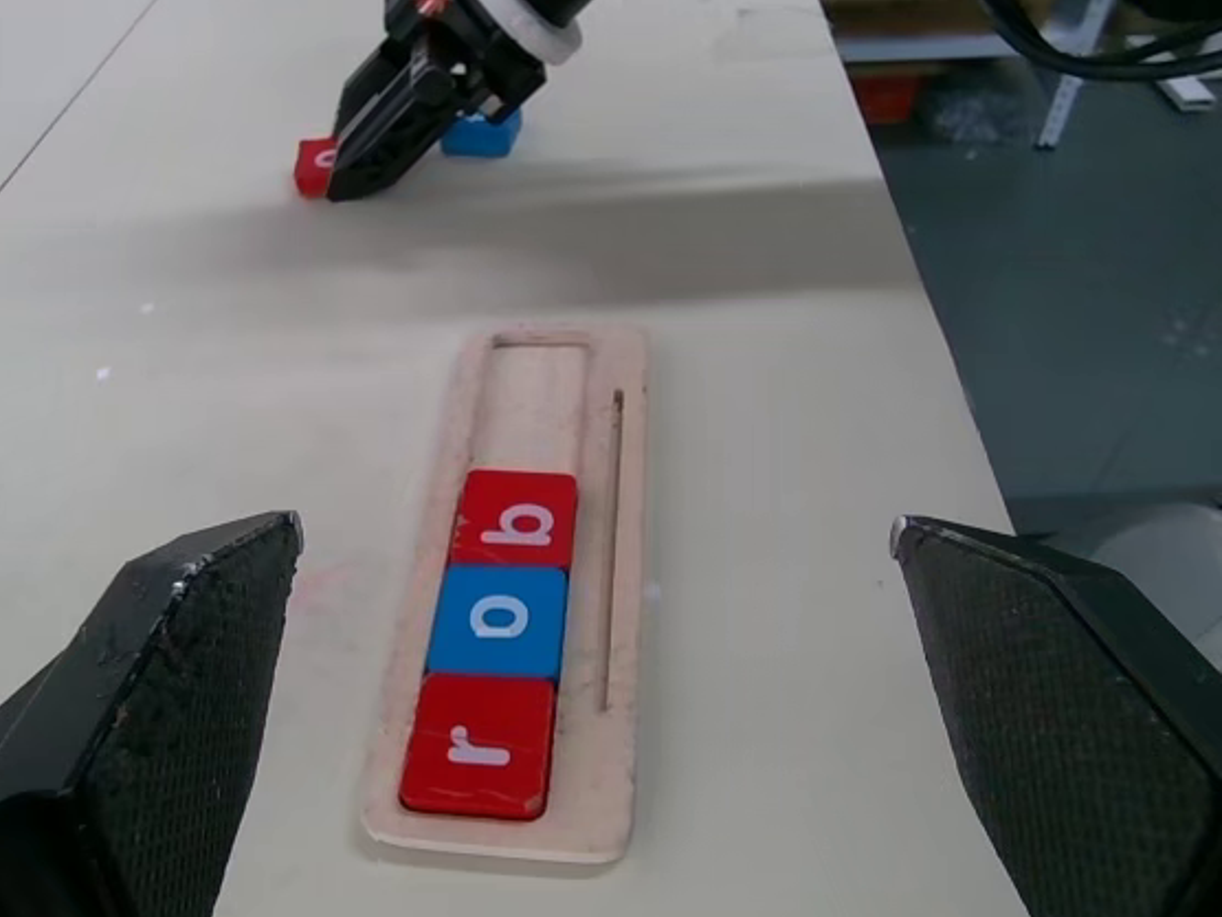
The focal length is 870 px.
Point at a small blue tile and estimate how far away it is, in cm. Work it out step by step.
Pixel: (502, 616)
Edge pixels: (437, 616), (564, 625)
Span in pixels = √((564 − 437)² + (625 − 616)²) = 127 px
True span ≈ 3.1 cm
Distance = focal length × true span ÷ span in pixels = 870 × 3.1 ÷ 127 = 21.2 cm
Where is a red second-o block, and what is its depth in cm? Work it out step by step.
Pixel: (515, 517)
Edge pixels: (458, 516), (574, 522)
Span in pixels = √((574 − 458)² + (522 − 516)²) = 116 px
True span ≈ 3.1 cm
Distance = focal length × true span ÷ span in pixels = 870 × 3.1 ÷ 116 = 23.2 cm
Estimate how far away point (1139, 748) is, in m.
0.063
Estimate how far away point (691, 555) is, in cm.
22.4
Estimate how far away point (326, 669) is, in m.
0.205
